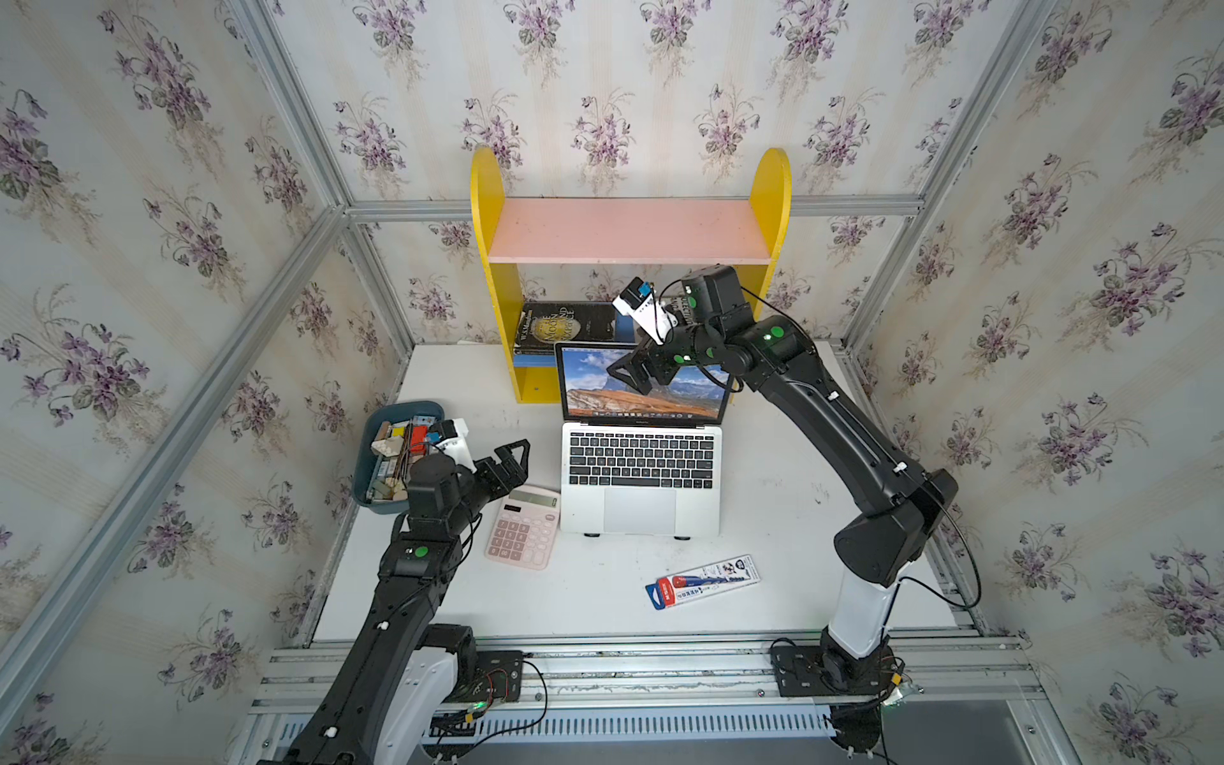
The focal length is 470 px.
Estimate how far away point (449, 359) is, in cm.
124.7
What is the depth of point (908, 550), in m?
0.475
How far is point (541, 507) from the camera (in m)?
0.909
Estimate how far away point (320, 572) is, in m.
0.893
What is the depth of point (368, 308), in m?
1.092
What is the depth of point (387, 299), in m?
1.123
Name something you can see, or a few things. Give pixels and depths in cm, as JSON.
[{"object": "blue red packaged tool", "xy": [717, 577], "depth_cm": 83.6}]
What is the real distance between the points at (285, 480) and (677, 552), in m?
0.715
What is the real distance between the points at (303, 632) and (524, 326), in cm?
70.6
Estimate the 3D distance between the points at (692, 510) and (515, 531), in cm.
33.8
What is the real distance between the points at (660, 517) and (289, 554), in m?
0.665
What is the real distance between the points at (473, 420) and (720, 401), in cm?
57.0
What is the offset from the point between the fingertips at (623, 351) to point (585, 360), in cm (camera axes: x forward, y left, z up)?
2.2, 6.3, -1.3
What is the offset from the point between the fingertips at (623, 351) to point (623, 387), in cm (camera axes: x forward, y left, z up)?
7.0, -0.1, -5.7
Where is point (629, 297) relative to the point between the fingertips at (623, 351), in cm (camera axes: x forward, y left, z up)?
-12.2, -0.5, 6.4
